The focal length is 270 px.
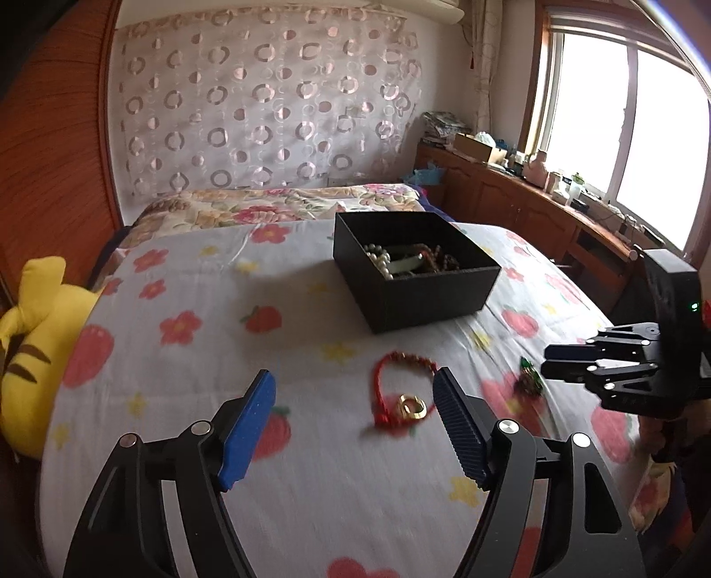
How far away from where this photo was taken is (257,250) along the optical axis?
31.2 cm

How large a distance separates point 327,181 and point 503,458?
219.8cm

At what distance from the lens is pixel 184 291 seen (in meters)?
0.243

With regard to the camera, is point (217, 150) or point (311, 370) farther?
point (217, 150)

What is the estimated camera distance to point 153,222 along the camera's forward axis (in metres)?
0.849

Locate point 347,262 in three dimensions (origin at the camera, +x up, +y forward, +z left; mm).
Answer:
(39, 265, 7)

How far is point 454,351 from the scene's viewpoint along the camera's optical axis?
222 millimetres

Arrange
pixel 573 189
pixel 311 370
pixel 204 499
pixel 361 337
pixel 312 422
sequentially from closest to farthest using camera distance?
1. pixel 204 499
2. pixel 312 422
3. pixel 311 370
4. pixel 361 337
5. pixel 573 189

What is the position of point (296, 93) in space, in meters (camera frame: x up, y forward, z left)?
(1.458, 1.461, 0.406)

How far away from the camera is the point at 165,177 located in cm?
148.4

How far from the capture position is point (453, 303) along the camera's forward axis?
0.774 feet

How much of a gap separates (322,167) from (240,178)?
632mm

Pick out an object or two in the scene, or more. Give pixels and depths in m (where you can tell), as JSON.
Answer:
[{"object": "folded floral quilt", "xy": [285, 205], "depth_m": 1.123}, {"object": "yellow striped plush toy", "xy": [31, 356]}, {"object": "black open box", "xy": [418, 271]}, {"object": "gold charm", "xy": [404, 400], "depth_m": 0.181}]

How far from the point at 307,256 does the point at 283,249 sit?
3.4 cm

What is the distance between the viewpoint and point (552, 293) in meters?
0.320

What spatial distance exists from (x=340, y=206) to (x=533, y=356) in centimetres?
90.8

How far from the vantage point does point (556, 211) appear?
41.39 inches

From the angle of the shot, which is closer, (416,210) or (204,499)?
(204,499)
